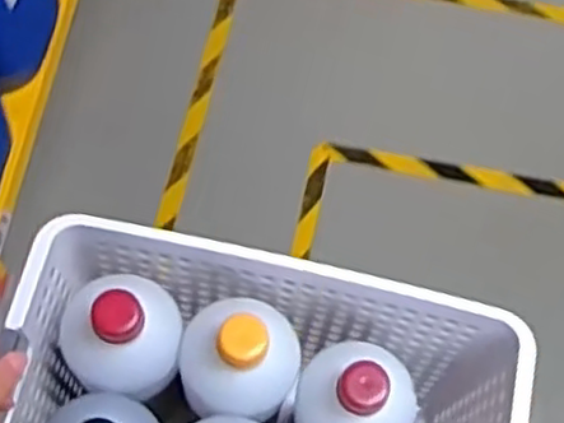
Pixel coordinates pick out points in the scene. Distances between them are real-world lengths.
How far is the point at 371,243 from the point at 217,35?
552mm

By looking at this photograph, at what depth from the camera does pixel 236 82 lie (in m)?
1.816

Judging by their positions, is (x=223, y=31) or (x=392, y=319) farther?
(x=223, y=31)

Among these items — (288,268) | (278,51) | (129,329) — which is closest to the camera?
(129,329)

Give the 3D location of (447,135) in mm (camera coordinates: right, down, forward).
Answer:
(360, -162, 1924)

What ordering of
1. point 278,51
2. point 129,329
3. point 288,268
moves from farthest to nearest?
point 278,51 → point 288,268 → point 129,329

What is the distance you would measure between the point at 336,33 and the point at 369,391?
4.676ft

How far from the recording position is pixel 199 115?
1.779 meters

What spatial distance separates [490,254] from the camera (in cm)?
162.7

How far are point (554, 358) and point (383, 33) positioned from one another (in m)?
0.775

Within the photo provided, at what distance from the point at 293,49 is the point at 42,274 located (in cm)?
132.9

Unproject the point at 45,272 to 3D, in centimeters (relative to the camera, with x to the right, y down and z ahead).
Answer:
(-16.0, 4.1, 59.5)

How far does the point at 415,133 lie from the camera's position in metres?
1.923

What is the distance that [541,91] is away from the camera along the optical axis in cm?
190.3

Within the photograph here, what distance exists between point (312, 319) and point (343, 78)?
1.253 metres

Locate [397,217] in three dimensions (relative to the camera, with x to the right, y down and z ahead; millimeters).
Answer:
(223, 12, 1687)

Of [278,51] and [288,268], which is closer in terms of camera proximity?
[288,268]

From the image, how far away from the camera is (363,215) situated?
1701mm

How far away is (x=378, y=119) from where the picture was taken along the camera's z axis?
6.262ft

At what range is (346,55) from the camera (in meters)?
1.886

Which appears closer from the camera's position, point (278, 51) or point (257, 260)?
point (257, 260)

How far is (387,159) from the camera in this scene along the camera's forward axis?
1.760m

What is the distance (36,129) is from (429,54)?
32.65 inches
